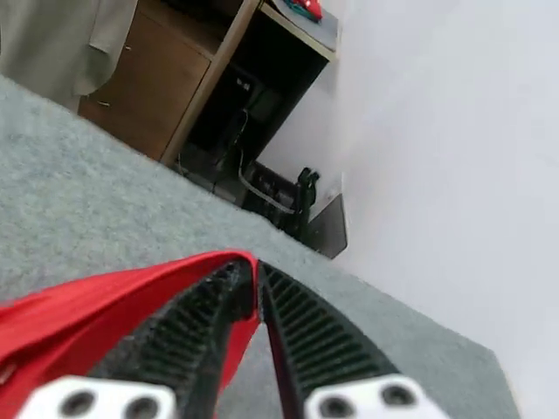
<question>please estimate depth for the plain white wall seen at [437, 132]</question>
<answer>101.1 centimetres</answer>
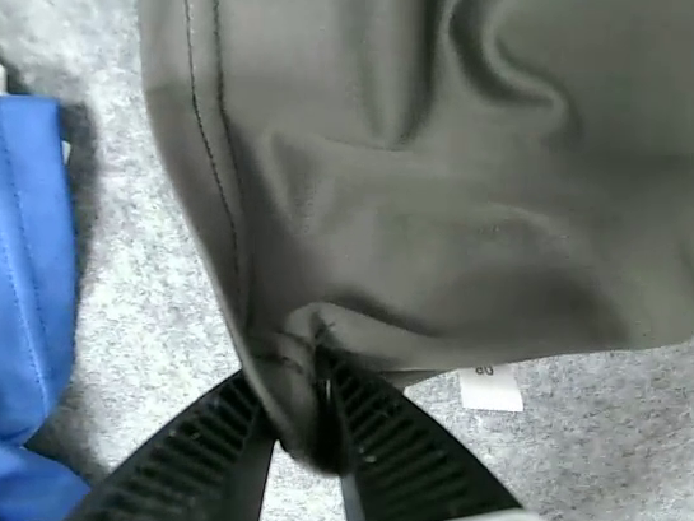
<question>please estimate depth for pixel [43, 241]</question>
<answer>15.1 centimetres</answer>
